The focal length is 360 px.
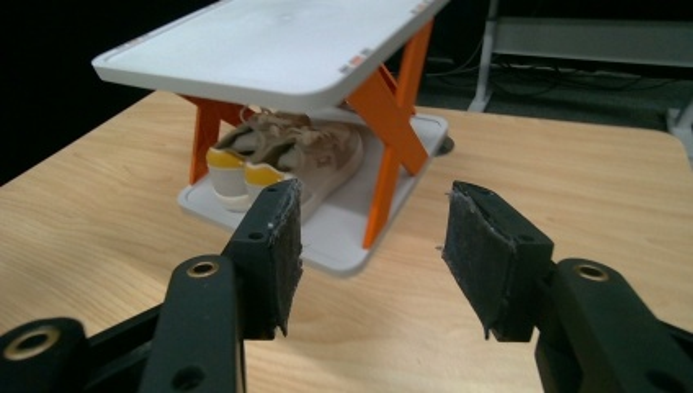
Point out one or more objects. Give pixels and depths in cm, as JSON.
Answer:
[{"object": "sneakers", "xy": [278, 154], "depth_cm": 34.7}]

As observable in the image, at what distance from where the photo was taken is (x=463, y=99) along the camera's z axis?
68.67 inches

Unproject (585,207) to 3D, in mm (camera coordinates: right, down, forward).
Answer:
(224, 10, 330)

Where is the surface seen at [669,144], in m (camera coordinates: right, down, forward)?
(0.346, -0.055, 0.378)

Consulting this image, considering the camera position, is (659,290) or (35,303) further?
(35,303)

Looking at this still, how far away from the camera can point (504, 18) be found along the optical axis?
4.666 feet

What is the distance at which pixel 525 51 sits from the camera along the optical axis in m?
1.47

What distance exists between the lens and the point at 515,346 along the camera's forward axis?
0.25m

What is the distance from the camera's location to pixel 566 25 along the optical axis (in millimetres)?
1343

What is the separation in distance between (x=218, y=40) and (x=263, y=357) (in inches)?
10.24

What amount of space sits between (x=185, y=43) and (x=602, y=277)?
13.38 inches

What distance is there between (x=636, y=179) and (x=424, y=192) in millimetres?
206

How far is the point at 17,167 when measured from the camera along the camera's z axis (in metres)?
1.03

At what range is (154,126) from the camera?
21.91 inches

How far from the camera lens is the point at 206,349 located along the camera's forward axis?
5.0 centimetres

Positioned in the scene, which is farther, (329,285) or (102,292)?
(102,292)

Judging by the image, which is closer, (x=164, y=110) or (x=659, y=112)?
(x=164, y=110)

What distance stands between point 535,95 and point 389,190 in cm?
166.3
